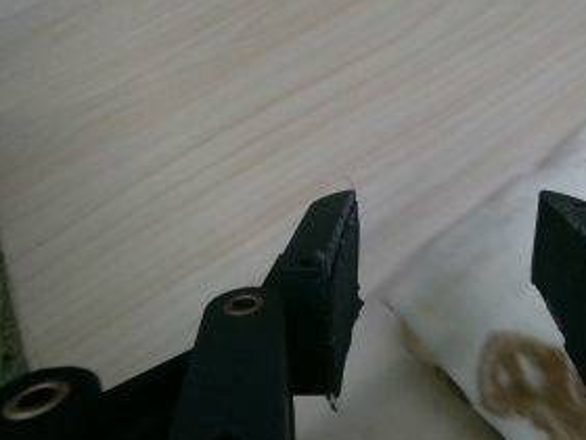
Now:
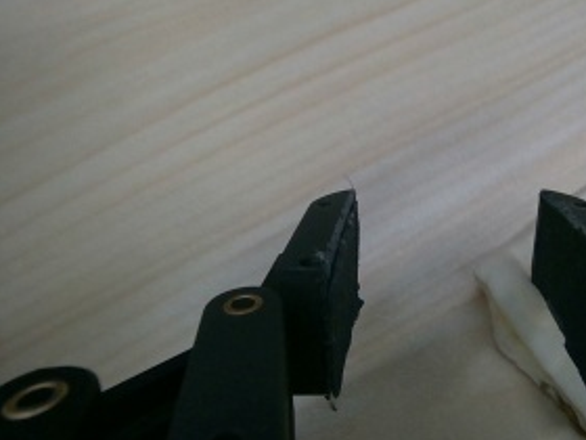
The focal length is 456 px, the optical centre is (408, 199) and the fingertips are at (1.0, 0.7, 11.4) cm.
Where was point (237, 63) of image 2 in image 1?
[213, 125]
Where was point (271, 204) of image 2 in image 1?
[250, 228]
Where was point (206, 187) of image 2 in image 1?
[193, 223]
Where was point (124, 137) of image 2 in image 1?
[124, 191]
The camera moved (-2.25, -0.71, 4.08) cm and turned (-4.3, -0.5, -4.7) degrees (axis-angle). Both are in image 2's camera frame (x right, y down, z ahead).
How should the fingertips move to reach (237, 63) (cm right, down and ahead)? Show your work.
Match in image 1: (213, 125)
Lens distortion: small, but the point shifts too little to triangulate reliably
Estimated depth ≈ 15.9 cm
Right of the camera = (x - centre x) × depth / focal length = (237 - 408) × 15.9 / 456 = -6.0 cm
Down from the camera = (y - centre y) × depth / focal length = (63 - 199) × 15.9 / 456 = -4.7 cm
From the fingertips = (right, down, depth) - fingertips = (-6.0, -4.7, 15.9) - (1.0, 0.7, 11.4) = (-7.0, -5.4, 4.5) cm
Would the fingertips close on that exact spot? no
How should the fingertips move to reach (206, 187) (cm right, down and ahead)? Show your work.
Match in image 1: (193, 223)
Lens distortion: small
Corrected for the turn = (193, 223) rotated by (4.3, 0.5, 4.7) degrees = (198, 171)
Parallax in y = 171 - 187 = -16 px
Pixels from centre = 171 - 199 = -28 px
Depth = (focal length × move down - pixels from centre × move ahead) / parallax = (456 × (-0.71) - (-28) × 4.08) / (-16) = (-323.76 - (-114.24)) / (-16) = -209.52 / (-16) = 13.1 cm
Right of the camera = (x - centre x) × depth / focal length = (206 - 408) × 13.1 / 456 = -5.8 cm
Down from the camera = (y - centre y) × depth / focal length = (187 - 199) × 13.1 / 456 = -0.3 cm
From the fingertips = (right, down, depth) - fingertips = (-5.8, -0.3, 13.1) - (1.0, 0.7, 11.4) = (-6.8, -1.0, 1.7) cm
Would the fingertips close on that exact spot? no
